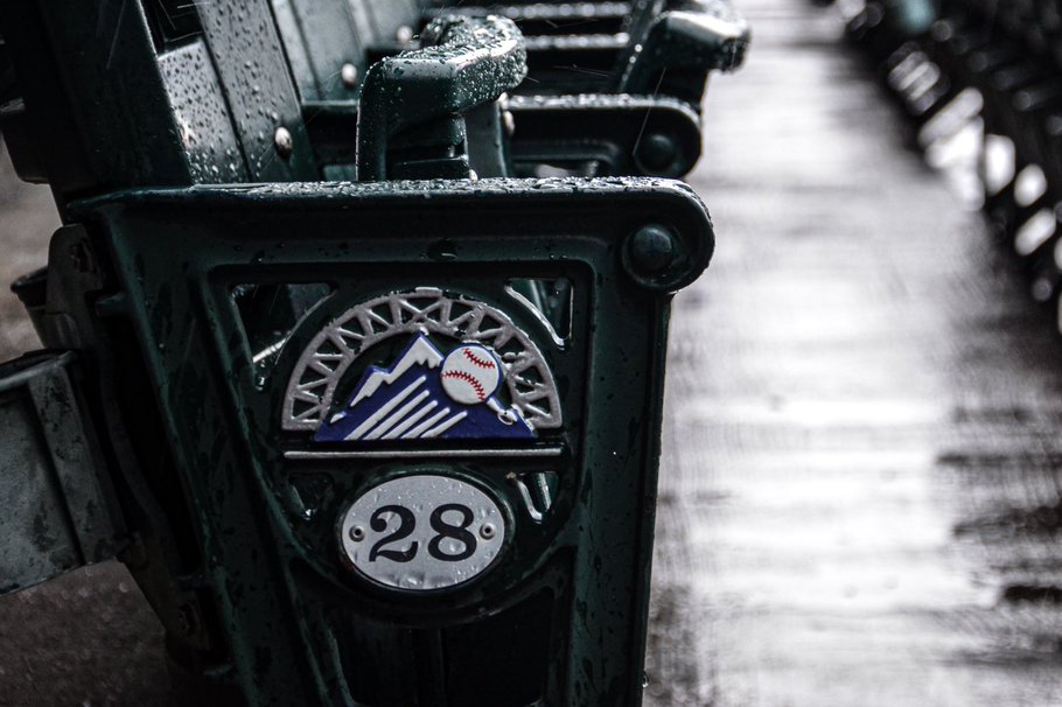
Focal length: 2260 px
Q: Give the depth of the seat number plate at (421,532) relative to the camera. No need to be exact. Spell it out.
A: Ninety-six centimetres.
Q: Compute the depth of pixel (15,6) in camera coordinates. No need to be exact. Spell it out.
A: Ninety-two centimetres.
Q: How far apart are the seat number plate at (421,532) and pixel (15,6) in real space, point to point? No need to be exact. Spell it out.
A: Twenty-eight centimetres.
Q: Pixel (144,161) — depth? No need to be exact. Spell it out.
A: Ninety-four centimetres.
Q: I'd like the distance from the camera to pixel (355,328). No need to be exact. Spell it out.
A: Ninety-four centimetres.
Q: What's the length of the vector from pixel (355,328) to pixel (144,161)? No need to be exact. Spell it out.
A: Eleven centimetres.
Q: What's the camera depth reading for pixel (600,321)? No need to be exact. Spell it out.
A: Ninety-five centimetres.
